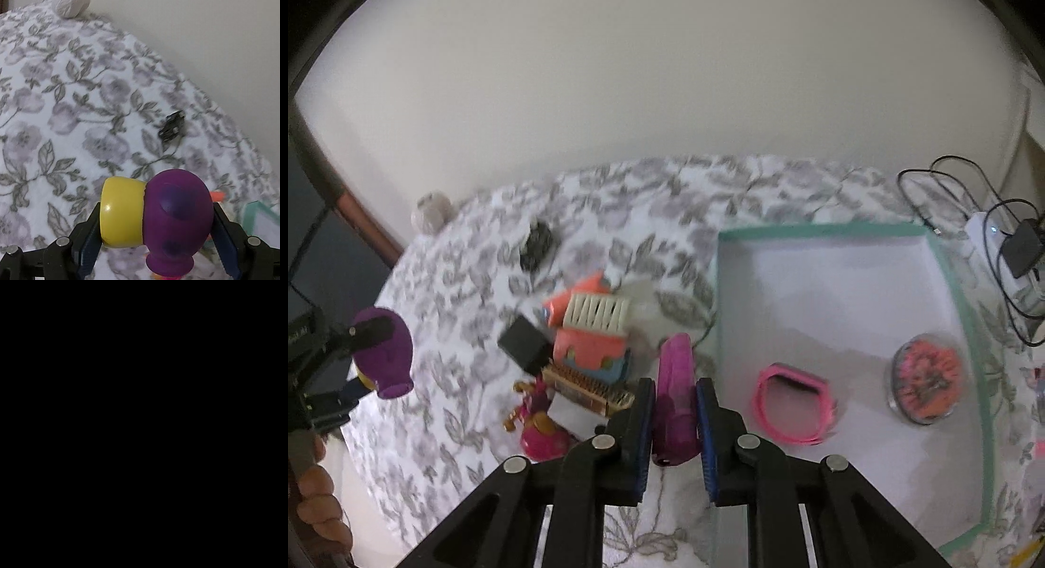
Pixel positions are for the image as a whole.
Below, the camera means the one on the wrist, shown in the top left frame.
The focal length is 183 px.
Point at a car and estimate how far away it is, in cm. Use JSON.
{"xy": [172, 130], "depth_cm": 30.1}
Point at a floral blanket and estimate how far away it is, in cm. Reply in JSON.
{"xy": [9, 133], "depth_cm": 20.4}
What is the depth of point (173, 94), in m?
0.384
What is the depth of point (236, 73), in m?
0.387
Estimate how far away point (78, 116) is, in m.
0.267
